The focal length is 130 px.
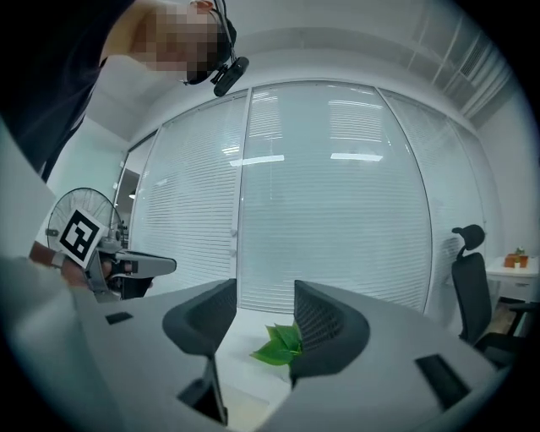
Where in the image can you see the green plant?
(277, 345)

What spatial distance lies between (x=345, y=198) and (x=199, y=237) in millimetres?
780

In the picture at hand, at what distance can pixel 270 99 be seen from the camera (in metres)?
0.744

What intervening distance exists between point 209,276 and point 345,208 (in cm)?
76.0

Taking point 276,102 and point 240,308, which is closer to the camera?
point 240,308

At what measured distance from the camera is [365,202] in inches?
20.41

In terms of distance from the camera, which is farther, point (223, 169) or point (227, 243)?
point (223, 169)

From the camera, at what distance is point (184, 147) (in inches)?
32.25

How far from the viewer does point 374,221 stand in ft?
1.624

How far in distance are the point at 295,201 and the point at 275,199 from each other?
0.097 m

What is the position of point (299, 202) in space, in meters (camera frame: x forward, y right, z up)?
(0.582, 0.137, 0.063)

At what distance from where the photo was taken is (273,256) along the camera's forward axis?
0.562 metres

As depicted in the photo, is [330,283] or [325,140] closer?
[330,283]

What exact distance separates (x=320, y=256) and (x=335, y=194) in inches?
11.44

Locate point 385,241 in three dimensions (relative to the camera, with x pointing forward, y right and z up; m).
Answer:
(0.468, 0.537, -0.118)

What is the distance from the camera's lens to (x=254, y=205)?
0.620 m

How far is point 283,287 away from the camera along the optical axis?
1.736 feet

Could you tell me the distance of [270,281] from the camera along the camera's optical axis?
0.545 m
